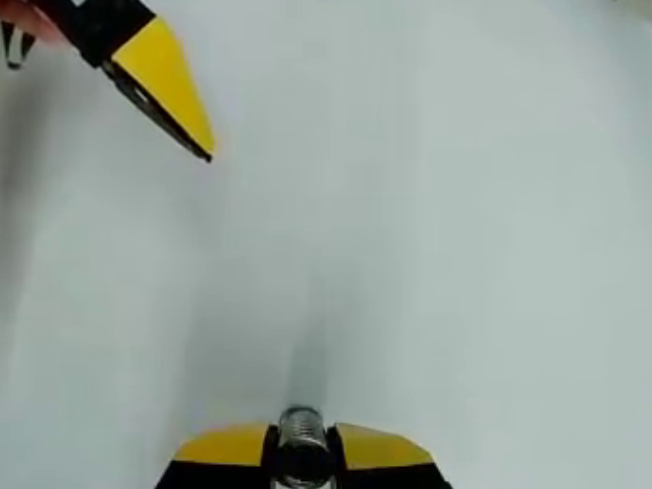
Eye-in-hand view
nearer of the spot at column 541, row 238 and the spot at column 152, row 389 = the spot at column 152, row 389
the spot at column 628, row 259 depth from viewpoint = 191 millimetres
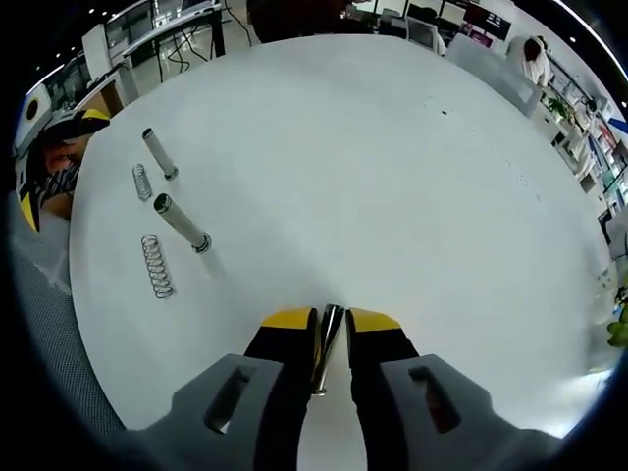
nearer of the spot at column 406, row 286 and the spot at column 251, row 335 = the spot at column 251, row 335
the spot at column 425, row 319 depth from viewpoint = 122 millimetres
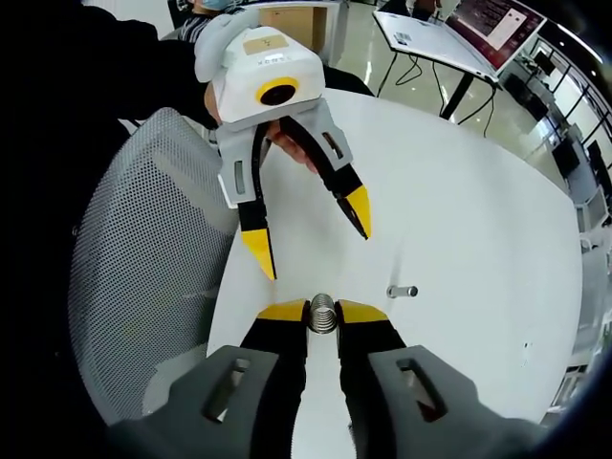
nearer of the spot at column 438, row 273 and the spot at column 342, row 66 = the spot at column 438, row 273
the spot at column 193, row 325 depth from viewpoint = 220 millimetres
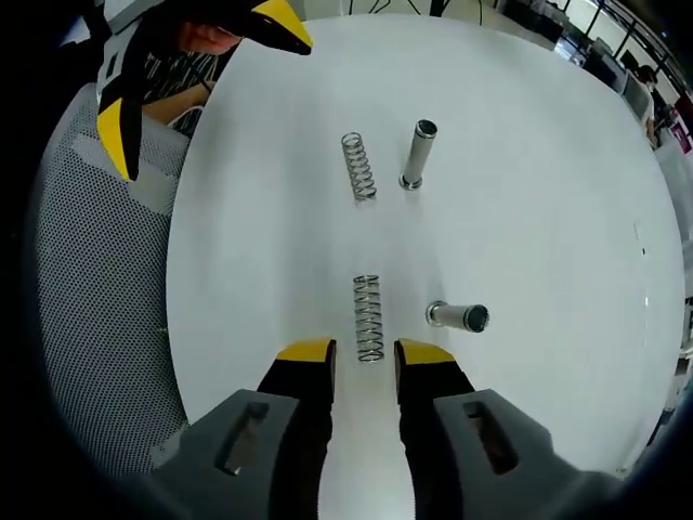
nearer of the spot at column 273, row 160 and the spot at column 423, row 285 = the spot at column 423, row 285
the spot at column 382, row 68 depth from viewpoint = 208 millimetres
